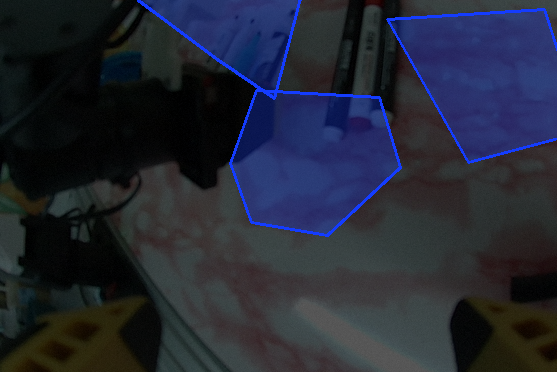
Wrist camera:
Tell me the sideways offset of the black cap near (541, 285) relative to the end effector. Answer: Right 123 mm
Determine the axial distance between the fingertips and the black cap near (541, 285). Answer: 33 mm
